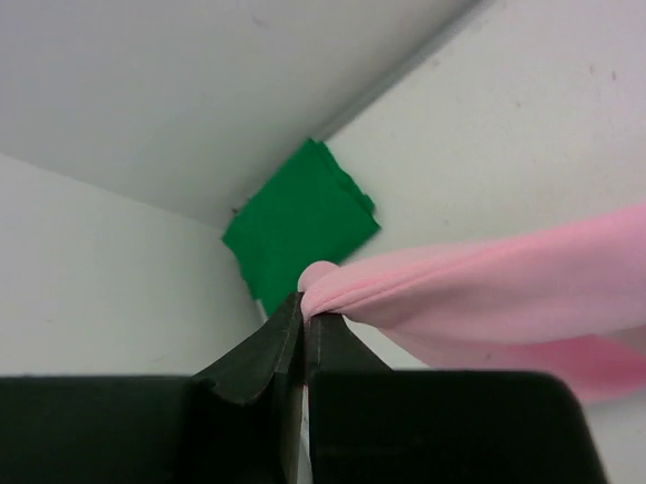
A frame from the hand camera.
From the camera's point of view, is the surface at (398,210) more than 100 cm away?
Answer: no
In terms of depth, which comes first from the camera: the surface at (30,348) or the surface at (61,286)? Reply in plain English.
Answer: I'd say the surface at (30,348).
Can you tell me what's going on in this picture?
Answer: A dark gripper is pinching a piece of pink fabric above a white surface, with a folded green cloth lying in the corner beyond it.
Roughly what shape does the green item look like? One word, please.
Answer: Rectangular
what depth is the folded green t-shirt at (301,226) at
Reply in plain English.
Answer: Close to 67.3 cm.
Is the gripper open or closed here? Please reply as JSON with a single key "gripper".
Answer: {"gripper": "closed"}
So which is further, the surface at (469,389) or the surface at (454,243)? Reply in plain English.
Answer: The surface at (454,243) sits farther back.
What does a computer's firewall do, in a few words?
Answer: Blocks unwanted network traffic
